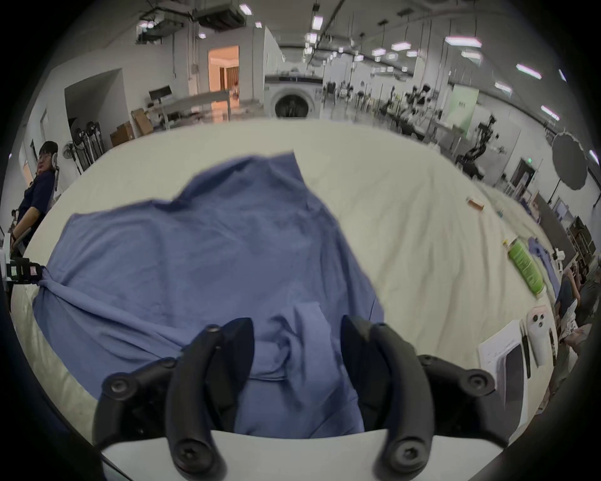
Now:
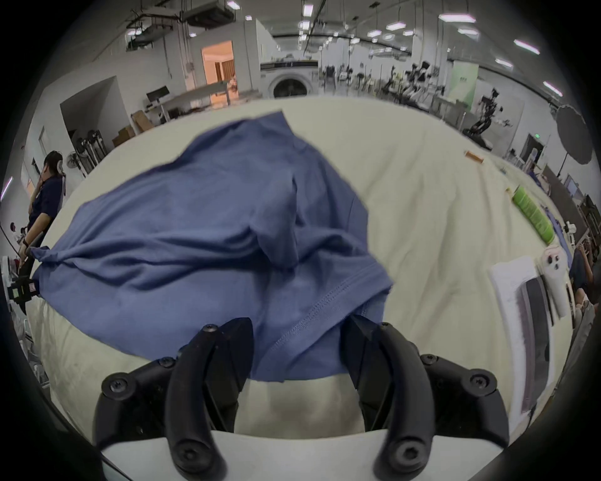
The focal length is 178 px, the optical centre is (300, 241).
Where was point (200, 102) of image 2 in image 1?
[200, 107]
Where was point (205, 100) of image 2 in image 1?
[206, 106]
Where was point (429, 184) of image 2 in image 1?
[438, 256]
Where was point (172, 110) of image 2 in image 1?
[172, 114]
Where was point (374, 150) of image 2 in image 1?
[387, 210]
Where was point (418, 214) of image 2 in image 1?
[426, 297]
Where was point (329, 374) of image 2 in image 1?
[333, 431]
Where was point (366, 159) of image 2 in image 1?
[380, 226]
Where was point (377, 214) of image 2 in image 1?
[390, 303]
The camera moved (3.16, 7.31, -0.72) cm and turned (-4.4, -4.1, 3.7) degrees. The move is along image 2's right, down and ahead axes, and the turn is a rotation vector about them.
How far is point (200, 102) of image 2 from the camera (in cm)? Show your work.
In image 1: (200, 107)
Lens distortion: too large to triangulate
Estimated depth ≈ 434.0 cm
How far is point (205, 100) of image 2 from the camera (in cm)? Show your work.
In image 1: (206, 106)
Lens distortion: too large to triangulate
Estimated depth ≈ 445.9 cm
